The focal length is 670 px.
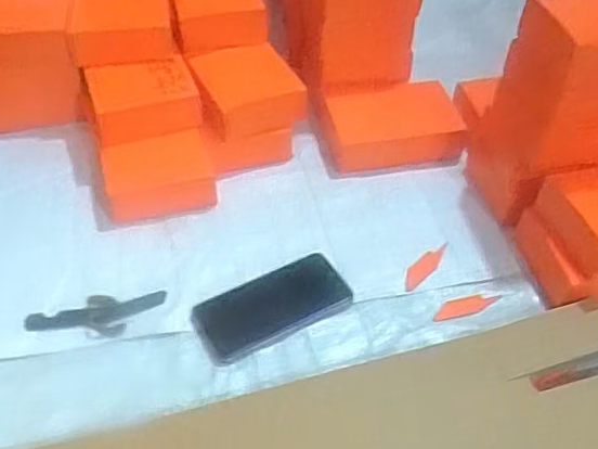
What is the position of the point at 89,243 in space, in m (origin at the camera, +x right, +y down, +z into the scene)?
(-0.245, 0.022, 0.784)

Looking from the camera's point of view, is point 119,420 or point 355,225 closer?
point 119,420

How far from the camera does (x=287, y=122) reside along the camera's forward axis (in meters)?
0.842

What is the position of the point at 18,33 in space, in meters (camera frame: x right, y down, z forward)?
(-0.352, -0.240, 0.842)

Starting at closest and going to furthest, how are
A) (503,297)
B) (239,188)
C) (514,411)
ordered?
1. (514,411)
2. (503,297)
3. (239,188)

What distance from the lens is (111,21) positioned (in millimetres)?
836

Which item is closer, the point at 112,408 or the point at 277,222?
the point at 112,408

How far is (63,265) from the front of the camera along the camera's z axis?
0.754 meters

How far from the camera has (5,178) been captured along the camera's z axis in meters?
0.860

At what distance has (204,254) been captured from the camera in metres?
0.767

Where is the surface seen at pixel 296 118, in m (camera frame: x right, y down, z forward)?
(-0.003, -0.133, 0.848)

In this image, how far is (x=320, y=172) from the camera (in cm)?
86.5

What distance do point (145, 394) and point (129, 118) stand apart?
348 millimetres

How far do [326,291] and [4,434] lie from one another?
1.123ft

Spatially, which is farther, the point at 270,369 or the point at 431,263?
the point at 431,263

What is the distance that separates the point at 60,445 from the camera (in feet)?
1.947

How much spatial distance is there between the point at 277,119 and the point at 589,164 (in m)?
0.366

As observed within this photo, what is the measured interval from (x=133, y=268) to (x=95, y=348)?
10.3 cm

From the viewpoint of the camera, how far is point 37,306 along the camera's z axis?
706 mm

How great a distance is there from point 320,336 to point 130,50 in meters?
0.440

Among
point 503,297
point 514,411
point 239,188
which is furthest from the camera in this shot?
point 239,188

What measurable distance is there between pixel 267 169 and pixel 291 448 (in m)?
0.398

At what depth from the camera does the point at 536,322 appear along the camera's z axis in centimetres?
69.0
